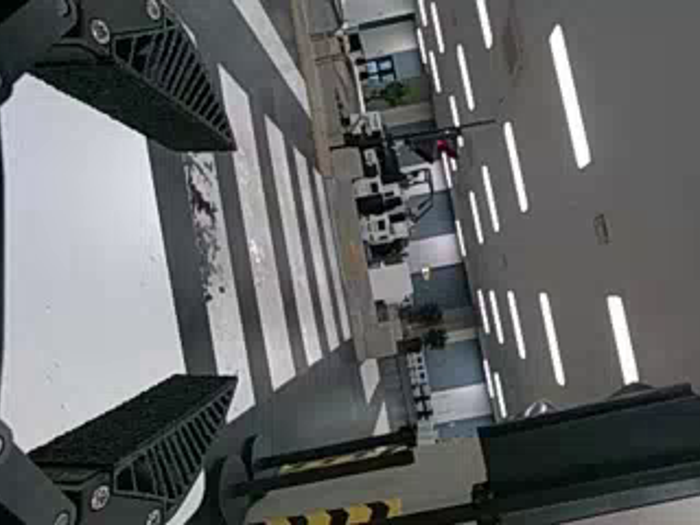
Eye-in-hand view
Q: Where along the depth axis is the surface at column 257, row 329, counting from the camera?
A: 3.086 m.
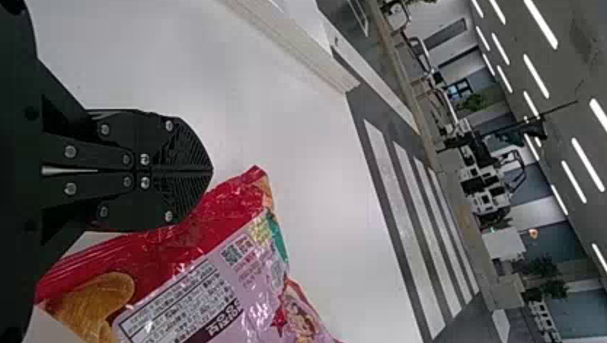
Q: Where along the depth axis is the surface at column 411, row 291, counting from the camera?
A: 2.737 m.
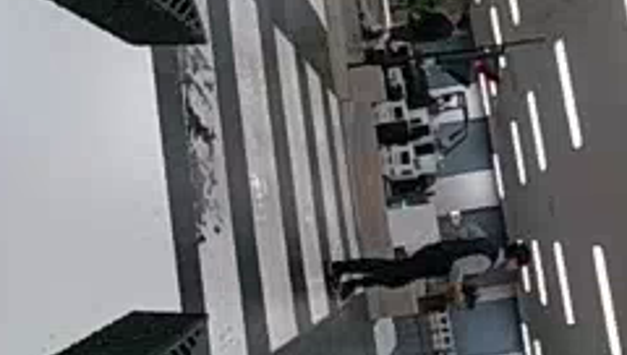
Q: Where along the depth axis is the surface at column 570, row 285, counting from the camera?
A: 7.658 m.
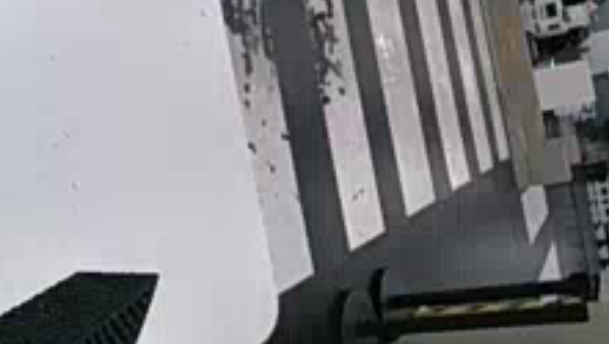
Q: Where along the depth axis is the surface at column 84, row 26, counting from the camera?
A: 0.453 m.
